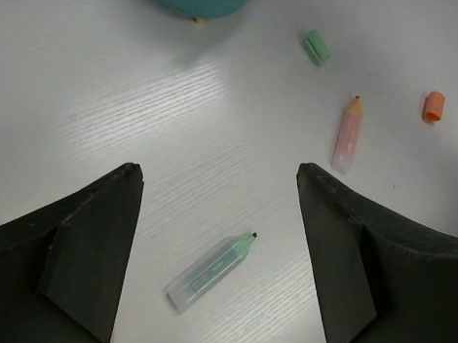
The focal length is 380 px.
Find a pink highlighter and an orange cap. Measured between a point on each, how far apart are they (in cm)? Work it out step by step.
Pink highlighter: at (342, 161), depth ≈ 45.1 cm
Orange cap: at (436, 100), depth ≈ 53.1 cm
Difference in the image plane ≈ 17.3 cm
Depth difference = 53.1 − 45.1 = 8.0 cm
Straight-line distance = √(difference in the image plane² + depth difference²) = √(17.3² + 8.0²) = 19.1 cm
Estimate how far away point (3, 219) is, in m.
0.318
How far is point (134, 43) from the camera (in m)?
0.406
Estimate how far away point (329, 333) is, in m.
0.104
